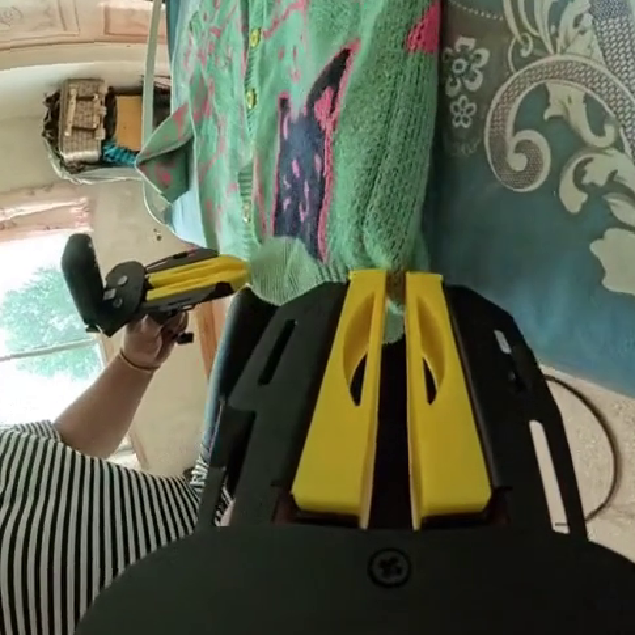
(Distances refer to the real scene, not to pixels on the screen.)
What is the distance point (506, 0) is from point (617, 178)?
12.3cm

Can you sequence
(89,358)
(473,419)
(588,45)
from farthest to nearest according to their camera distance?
(89,358) → (588,45) → (473,419)

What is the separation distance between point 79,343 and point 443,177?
4218 millimetres

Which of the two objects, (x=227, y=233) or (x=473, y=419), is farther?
(x=227, y=233)

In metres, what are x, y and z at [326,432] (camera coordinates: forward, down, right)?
(0.073, 0.023, 0.001)

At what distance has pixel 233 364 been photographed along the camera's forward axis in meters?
0.58

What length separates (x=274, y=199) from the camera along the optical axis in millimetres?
398

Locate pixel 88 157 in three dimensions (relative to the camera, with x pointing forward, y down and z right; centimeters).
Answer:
(232.7, -110.1, -174.2)

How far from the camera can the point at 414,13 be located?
168 mm

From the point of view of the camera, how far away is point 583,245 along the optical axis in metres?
0.14

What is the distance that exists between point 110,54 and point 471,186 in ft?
8.78

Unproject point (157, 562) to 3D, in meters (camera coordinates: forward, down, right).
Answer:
(0.051, 0.039, -0.028)

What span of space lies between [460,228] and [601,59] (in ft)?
0.40

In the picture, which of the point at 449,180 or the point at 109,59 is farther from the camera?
the point at 109,59

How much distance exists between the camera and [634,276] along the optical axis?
0.379 feet

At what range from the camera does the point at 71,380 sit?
11.673 feet

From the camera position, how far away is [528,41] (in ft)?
0.44

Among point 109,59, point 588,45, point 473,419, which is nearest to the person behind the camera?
point 473,419

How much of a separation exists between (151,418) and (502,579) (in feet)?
14.24

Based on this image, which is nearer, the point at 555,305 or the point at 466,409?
the point at 466,409

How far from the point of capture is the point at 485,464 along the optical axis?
0.06 meters

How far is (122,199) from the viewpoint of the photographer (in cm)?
313.8

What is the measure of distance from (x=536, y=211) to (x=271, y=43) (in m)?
0.40
